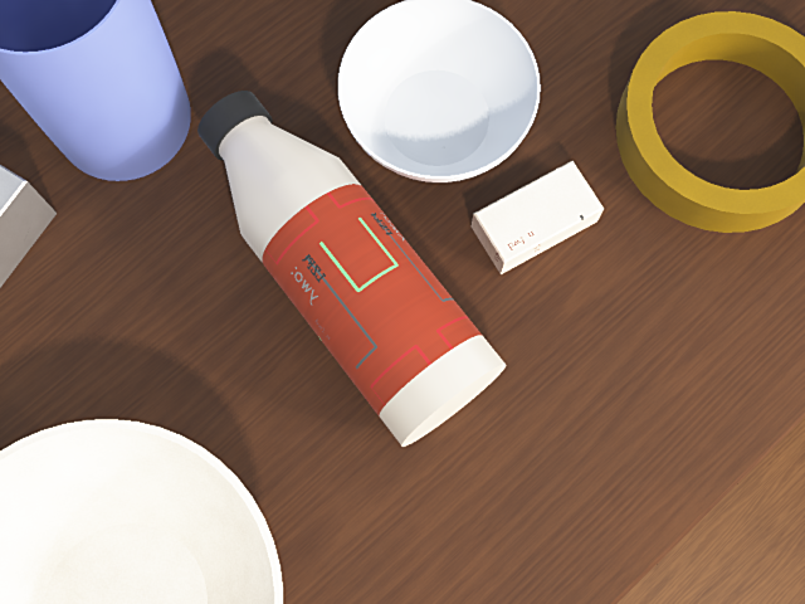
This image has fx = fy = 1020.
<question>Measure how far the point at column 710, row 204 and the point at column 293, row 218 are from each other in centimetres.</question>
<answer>18</answer>
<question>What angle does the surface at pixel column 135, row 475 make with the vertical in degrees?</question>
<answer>37</answer>
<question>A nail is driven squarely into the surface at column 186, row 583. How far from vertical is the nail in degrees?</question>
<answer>0</answer>
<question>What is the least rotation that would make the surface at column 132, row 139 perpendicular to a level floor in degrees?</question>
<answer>1</answer>
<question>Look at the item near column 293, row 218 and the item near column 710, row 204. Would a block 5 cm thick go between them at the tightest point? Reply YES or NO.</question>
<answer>YES</answer>
